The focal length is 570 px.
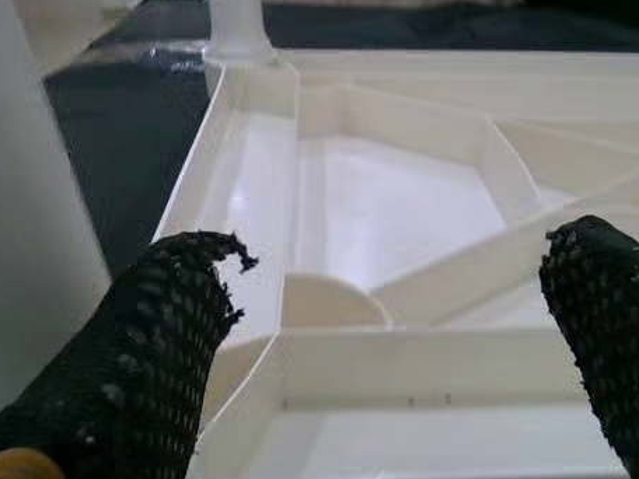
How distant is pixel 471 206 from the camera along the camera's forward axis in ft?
0.786

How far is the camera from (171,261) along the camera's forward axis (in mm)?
84

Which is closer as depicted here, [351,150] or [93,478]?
[93,478]

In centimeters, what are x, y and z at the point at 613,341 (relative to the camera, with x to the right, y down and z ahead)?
(4.1, 1.4, 7.9)

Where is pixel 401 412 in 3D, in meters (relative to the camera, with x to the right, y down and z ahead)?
(0.021, 0.043, 0.143)

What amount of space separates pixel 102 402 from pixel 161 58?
422 mm

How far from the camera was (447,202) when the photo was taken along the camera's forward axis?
0.793 ft

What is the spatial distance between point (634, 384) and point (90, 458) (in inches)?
2.63

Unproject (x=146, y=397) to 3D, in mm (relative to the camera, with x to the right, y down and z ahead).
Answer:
(-20, 18, 67)

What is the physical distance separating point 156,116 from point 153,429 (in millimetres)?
290

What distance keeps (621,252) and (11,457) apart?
8.0 centimetres

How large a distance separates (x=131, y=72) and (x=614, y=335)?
0.400 m

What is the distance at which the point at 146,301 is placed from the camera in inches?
2.88

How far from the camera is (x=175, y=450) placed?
76 mm

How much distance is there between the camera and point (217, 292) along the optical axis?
0.302 ft

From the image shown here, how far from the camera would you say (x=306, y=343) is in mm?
142

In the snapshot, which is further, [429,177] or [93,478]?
[429,177]

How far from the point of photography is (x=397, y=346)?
142 millimetres

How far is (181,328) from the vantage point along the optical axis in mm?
77
